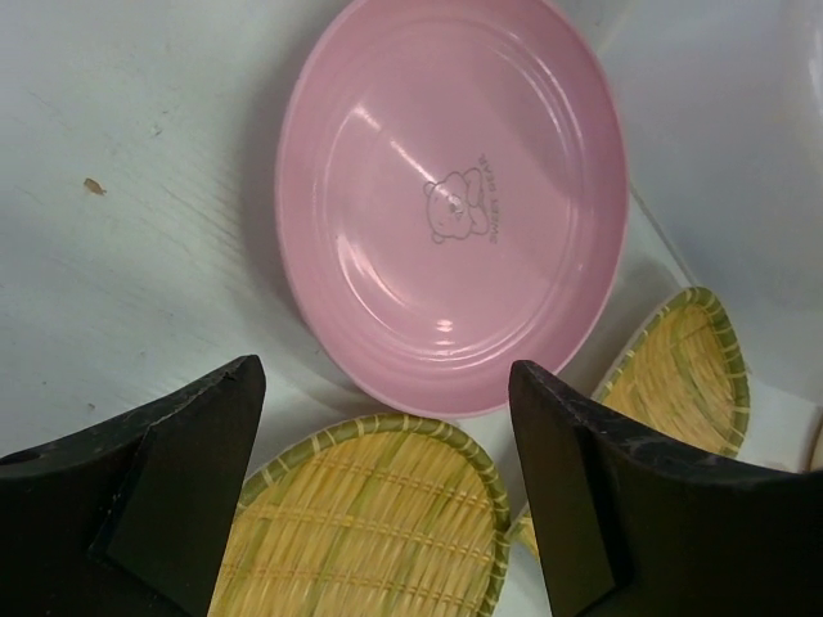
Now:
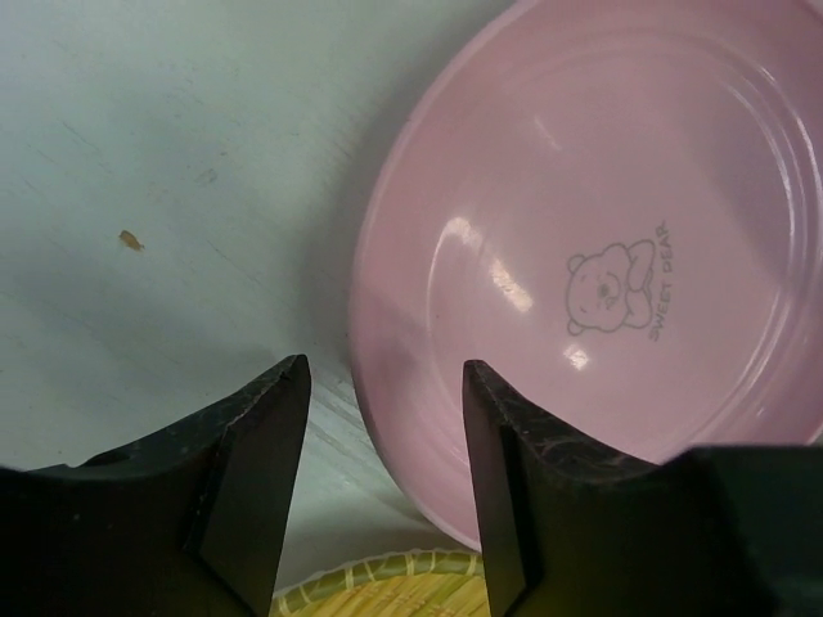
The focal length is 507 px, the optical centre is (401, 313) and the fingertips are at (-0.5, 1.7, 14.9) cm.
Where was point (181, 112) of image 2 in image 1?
[127, 80]
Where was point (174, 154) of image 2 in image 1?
[124, 114]
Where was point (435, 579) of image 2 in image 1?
[380, 441]
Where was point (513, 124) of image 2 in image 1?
[366, 88]
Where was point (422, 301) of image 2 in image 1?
[324, 225]
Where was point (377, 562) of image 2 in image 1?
[334, 428]
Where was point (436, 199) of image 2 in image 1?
[322, 147]
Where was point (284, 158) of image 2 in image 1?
[213, 114]
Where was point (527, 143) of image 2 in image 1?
[379, 103]
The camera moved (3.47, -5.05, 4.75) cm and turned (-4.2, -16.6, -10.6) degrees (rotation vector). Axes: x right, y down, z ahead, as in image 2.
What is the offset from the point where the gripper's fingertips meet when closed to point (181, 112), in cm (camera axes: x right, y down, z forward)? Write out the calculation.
Match in image 1: (127, 80)
Lens distortion: small
Without the rotation = (127, 80) rotated by (4.2, 16.6, 10.6) degrees = (334, 26)
Parallax in x = 334 − 181 = 153 px
Pixels from centre = 334 − 401 = -67 px
Depth = (focal length × move right − pixels from centre × move ahead) ÷ parallax = (507 × 3.47 − (-67) × 4.75) ÷ 153 = (1759.29 − (-318.25)) ÷ 153 = 2077.54 ÷ 153 = 13.6 cm
Right of the camera = (x − centre x) × depth ÷ focal length = (181 − 401) × 13.6 ÷ 507 = -5.9 cm
Down from the camera = (y − centre y) × depth ÷ focal length = (112 − 313) × 13.6 ÷ 507 = -5.4 cm
From the fingertips = (right, down, depth) − fingertips = (-5.9, -5.4, 13.6) − (-0.5, 1.7, 14.9) = (-5.4, -7.1, -1.3) cm
Between the fingers? no
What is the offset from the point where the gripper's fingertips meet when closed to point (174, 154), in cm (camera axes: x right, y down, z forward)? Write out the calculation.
Match in image 1: (124, 114)
Lens distortion: small
Without the rotation = (124, 114) rotated by (4.2, 16.6, 10.6) degrees = (327, 59)
Parallax in x = 327 − 174 = 153 px
Pixels from centre = 327 − 401 = -74 px
Depth = (focal length × move right − pixels from centre × move ahead) ÷ parallax = (507 × 3.47 − (-74) × 4.75) ÷ 153 = (1759.29 − (-351.5)) ÷ 153 = 2110.79 ÷ 153 = 13.8 cm
Right of the camera = (x − centre x) × depth ÷ focal length = (174 − 401) × 13.8 ÷ 507 = -6.2 cm
Down from the camera = (y − centre y) × depth ÷ focal length = (154 − 313) × 13.8 ÷ 507 = -4.3 cm
From the fingertips = (right, down, depth) − fingertips = (-6.2, -4.3, 13.8) − (-0.5, 1.7, 14.9) = (-5.7, -6.0, -1.1) cm
Between the fingers? no
